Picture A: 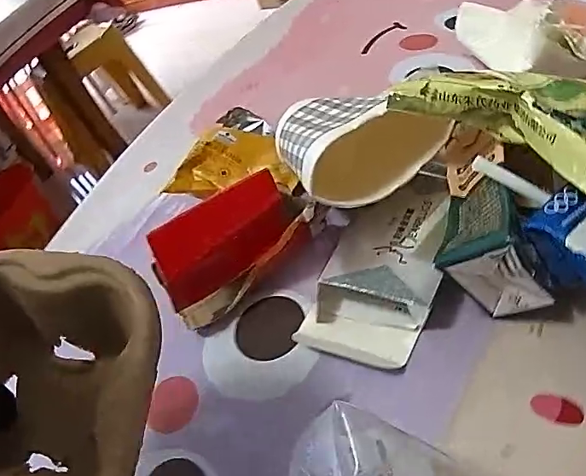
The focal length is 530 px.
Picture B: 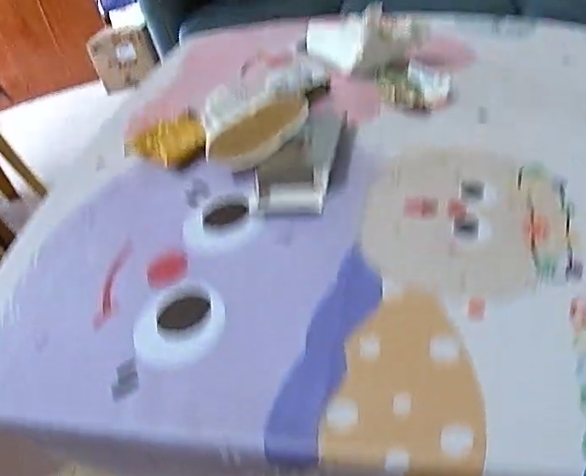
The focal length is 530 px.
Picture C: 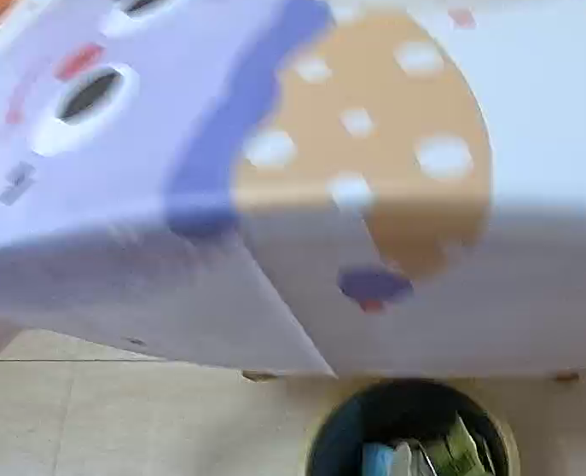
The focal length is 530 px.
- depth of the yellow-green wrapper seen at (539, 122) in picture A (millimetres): 201
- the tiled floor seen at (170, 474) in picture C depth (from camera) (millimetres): 826
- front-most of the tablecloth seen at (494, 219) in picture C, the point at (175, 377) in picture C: tablecloth seen at (494, 219) in picture C
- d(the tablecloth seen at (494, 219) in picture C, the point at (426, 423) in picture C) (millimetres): 566
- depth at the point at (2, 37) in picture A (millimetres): 1029
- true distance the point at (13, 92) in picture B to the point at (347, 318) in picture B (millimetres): 3254
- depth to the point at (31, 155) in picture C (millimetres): 249
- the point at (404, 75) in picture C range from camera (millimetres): 192
